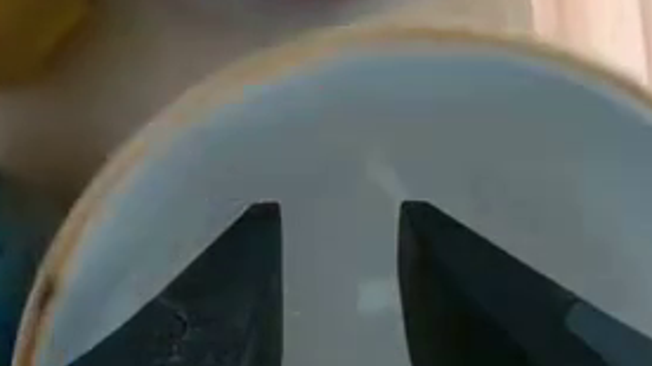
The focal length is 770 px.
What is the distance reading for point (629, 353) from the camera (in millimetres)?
68

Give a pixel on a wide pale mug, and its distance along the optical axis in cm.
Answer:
[518, 154], 11.3 cm

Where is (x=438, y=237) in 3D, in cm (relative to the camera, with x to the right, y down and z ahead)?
(1.3, 0.6, 9.5)

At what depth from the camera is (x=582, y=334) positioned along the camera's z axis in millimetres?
71

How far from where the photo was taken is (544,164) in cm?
11.3

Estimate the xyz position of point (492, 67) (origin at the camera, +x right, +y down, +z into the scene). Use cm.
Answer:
(2.2, -1.6, 10.4)

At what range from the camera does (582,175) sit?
0.113m

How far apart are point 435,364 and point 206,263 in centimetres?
3.0

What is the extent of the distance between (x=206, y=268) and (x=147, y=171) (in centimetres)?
2.2

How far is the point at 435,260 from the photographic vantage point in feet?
0.296

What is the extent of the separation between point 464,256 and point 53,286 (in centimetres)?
5.2

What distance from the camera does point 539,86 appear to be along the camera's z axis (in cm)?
10.5

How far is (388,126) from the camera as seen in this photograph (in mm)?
113

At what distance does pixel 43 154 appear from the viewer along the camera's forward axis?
0.205 metres
